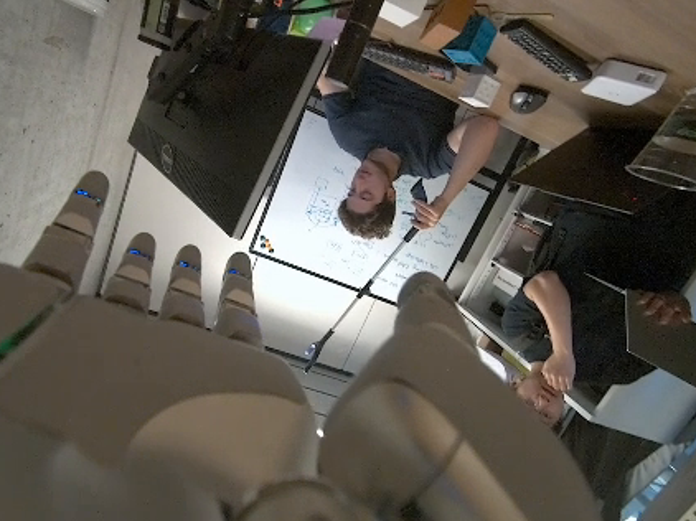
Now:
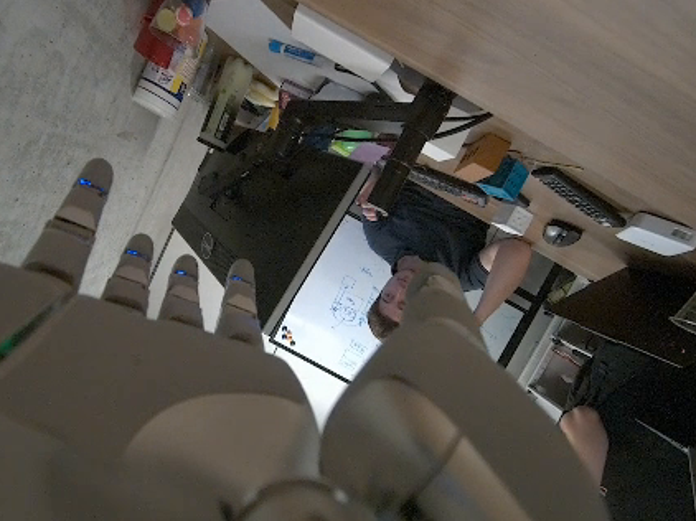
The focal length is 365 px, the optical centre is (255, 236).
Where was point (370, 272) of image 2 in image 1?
[341, 171]
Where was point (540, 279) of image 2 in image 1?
[505, 156]
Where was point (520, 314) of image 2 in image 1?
[485, 193]
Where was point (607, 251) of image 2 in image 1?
[571, 112]
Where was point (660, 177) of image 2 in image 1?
[635, 1]
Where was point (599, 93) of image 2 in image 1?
out of view
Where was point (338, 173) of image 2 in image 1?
[294, 60]
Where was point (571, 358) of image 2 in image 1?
[531, 229]
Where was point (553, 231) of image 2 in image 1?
[519, 98]
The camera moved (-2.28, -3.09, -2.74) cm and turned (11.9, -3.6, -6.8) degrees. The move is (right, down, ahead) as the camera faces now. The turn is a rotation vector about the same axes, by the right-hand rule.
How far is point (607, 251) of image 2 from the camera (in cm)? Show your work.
In image 1: (571, 112)
Lens distortion: small, but non-square pixels can throw off triangulation
Estimated depth: about 86.4 cm
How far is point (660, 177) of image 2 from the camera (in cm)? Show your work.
In image 1: (635, 1)
Lens distortion: small, but non-square pixels can throw off triangulation
Estimated depth: about 38.3 cm
